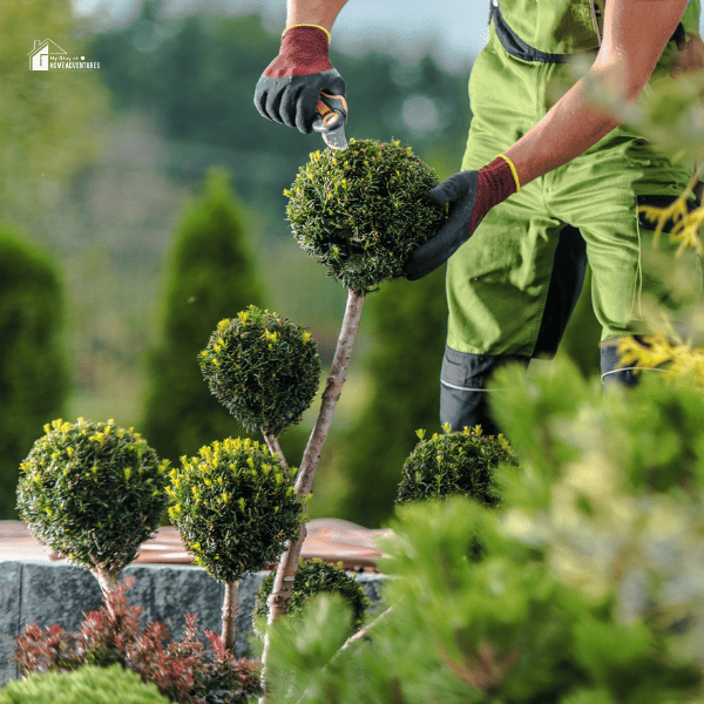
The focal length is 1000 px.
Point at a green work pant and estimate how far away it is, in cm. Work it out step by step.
Location: (546, 211)
Edges: (546, 63), (553, 352)
Size in the image = sqrt((553 - 546)**2 + (352 - 63)**2) = 289 px
True size ~ 52.2 cm
Distance = focal length * true size / size in the image = 1000 * 52.2 / 289 = 180.6 cm
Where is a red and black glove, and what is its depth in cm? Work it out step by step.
Location: (462, 212)
Edges: (407, 278), (507, 158)
Size in the image = sqrt((507 - 407)**2 + (278 - 158)**2) = 156 px
True size ~ 24.6 cm
Distance = focal length * true size / size in the image = 1000 * 24.6 / 156 = 157.7 cm
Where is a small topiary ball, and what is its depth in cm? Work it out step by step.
Location: (364, 210)
Edges: (293, 235), (437, 183)
Size in the image = sqrt((437 - 293)**2 + (235 - 183)**2) = 153 px
True size ~ 23.1 cm
Distance = focal length * true size / size in the image = 1000 * 23.1 / 153 = 151.0 cm
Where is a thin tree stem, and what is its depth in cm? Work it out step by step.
Location: (311, 461)
Edges: (262, 679), (357, 292)
Size in the image = sqrt((357 - 262)**2 + (679 - 292)**2) = 398 px
True size ~ 64.1 cm
Distance = focal length * true size / size in the image = 1000 * 64.1 / 398 = 161.1 cm
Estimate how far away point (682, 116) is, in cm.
85.7
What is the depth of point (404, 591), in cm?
93.9
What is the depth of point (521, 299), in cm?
187.6
